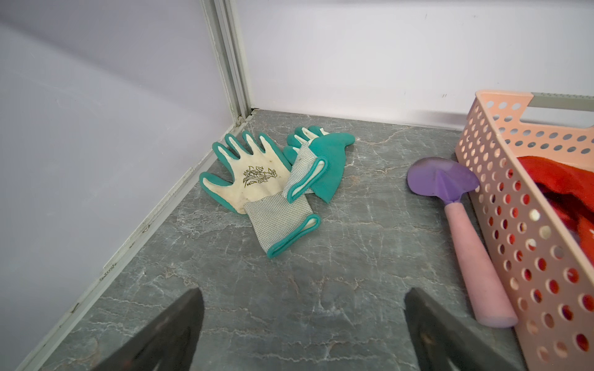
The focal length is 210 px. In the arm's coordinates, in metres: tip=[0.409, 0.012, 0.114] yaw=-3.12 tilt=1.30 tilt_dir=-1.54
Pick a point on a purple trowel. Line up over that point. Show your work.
Purple trowel: pixel (451, 205)
Where the gripper would land: (304, 354)
Gap right in the picture ≈ 0.158 m
Gap up in the picture ≈ 0.111 m
Picture right, in the arm's axes = (cos(yaw), sin(yaw)) = (cos(-3.12), sin(-3.12)) = (-1.000, -0.022)
Picture up, in the arm's axes = (-sin(yaw), cos(yaw)) = (0.022, -1.000)
Move = gap right · picture right + gap up · picture up = 0.158 · (-1.000, -0.022) + 0.111 · (0.022, -1.000) = (-0.156, -0.114) m
New position = tip + move = (0.409, 0.012) + (-0.156, -0.114) = (0.253, -0.102) m
Distance to move = √((-0.156)² + (-0.114)²) = 0.193 m
Lined up before moving (within 0.02 m)? 0.193 ≥ 0.02, so no
